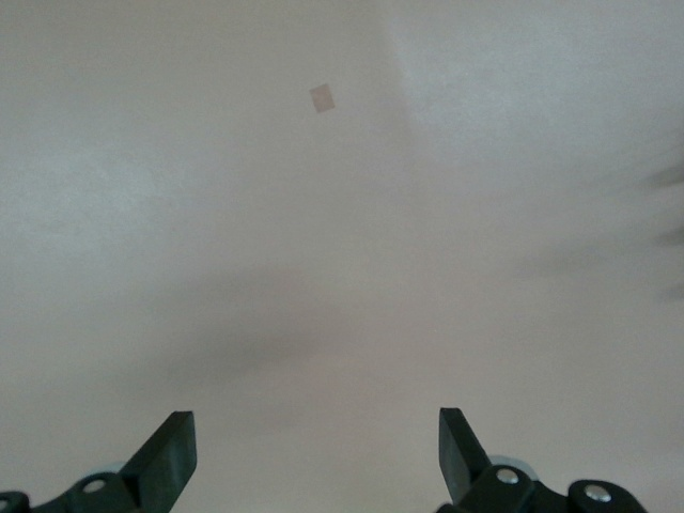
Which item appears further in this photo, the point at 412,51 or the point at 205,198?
the point at 205,198

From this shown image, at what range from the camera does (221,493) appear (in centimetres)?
61.3

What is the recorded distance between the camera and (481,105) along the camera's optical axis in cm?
50.3

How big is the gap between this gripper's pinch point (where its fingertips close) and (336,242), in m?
0.38

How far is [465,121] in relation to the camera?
0.51 m

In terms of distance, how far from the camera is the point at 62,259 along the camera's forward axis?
1.803 feet

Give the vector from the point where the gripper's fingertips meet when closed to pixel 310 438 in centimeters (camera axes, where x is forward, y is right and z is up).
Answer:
(42.9, -4.0, -19.3)

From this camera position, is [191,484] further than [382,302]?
Yes

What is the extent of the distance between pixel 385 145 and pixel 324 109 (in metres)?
0.09

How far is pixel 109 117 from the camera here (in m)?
0.51

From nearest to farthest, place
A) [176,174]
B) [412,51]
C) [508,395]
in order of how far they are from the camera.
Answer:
[412,51]
[176,174]
[508,395]

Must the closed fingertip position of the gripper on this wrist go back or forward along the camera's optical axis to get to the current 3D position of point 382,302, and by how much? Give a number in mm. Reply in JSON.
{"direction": "forward", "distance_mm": 388}

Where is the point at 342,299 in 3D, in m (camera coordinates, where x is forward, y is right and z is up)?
(0.553, -0.004, -0.051)

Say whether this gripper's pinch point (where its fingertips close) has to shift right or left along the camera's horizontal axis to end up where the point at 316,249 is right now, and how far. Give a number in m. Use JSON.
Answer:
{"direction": "left", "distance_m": 0.027}

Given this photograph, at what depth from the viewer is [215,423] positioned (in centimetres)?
59.1

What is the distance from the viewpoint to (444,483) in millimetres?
604

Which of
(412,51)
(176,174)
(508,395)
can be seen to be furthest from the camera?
(508,395)

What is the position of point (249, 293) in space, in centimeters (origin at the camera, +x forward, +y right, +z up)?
(55.3, -12.8, -4.3)

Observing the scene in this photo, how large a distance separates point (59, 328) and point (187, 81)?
14.90 inches

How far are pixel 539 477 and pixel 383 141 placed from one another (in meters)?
0.53

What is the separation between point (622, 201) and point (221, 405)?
0.60m

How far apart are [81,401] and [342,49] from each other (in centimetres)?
59.7

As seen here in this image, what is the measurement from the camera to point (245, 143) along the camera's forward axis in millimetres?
517

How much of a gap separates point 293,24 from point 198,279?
1.117ft

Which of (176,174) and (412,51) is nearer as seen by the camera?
(412,51)

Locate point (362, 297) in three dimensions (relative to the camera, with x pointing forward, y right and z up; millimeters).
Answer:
(552, 23, -48)

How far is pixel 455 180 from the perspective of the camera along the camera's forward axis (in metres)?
0.52
